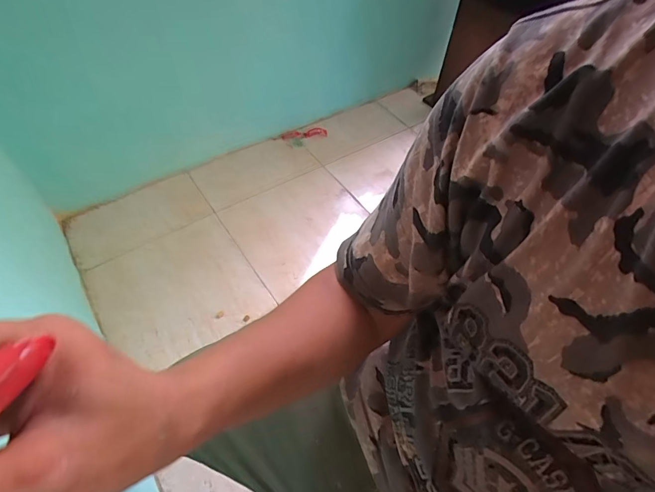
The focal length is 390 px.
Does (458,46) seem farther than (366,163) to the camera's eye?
Yes

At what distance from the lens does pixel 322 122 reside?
1597mm

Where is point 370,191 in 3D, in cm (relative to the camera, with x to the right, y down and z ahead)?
(14.8, -18.7, 135.2)

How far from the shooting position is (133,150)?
1.261 metres

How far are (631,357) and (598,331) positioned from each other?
0.053 ft

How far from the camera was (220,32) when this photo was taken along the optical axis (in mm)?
865

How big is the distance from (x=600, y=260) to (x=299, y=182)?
1190 millimetres

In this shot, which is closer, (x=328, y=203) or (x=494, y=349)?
(x=494, y=349)

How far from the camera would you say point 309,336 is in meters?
0.280

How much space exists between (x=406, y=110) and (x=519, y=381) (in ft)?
5.520

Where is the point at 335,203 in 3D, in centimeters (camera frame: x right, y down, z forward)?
(2.5, -13.9, 129.0)

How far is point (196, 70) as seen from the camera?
1007 mm

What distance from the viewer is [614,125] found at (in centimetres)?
17.5

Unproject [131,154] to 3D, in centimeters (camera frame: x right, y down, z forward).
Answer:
(-63.5, -29.7, 127.3)

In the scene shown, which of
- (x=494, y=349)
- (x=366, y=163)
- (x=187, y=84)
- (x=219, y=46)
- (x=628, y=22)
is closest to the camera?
(x=628, y=22)

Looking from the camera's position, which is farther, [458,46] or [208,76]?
[458,46]

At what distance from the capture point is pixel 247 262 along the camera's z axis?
1102 millimetres

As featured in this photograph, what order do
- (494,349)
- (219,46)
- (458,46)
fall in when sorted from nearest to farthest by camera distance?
1. (494,349)
2. (219,46)
3. (458,46)

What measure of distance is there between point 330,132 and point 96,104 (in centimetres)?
84.4

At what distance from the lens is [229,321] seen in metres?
1.009

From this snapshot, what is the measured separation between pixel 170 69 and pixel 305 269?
0.590 meters

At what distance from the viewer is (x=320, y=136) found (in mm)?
1544

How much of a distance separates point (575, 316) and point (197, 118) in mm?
1276
